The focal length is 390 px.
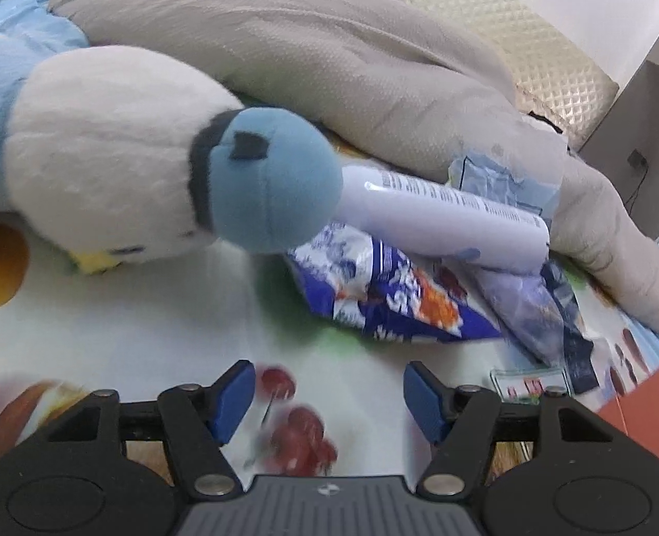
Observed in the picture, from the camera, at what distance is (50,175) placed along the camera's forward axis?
4.65 inches

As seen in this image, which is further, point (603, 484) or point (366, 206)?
point (366, 206)

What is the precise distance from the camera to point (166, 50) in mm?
363

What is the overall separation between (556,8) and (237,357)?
1.962m

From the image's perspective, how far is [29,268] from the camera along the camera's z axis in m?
0.159

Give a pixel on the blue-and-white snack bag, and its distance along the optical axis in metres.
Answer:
(383, 290), 0.230 metres

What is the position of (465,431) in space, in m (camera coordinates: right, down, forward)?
(0.030, 0.036, 0.077)

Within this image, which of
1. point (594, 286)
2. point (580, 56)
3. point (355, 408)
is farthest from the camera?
point (580, 56)

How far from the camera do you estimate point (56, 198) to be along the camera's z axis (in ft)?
0.409

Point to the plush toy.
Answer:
(134, 171)

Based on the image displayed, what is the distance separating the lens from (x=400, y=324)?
0.221 metres

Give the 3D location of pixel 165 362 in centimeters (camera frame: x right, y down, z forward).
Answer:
(-7.7, 4.3, 16.6)

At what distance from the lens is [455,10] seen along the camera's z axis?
51.20 inches

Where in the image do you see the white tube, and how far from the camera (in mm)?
(445, 218), 276 mm

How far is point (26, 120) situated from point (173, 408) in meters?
0.124

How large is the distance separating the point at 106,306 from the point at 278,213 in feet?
0.334

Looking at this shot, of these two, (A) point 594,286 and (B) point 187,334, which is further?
(A) point 594,286

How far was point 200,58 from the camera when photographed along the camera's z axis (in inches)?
14.37

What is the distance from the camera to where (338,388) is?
0.657 feet

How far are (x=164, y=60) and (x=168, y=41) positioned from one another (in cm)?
29.2
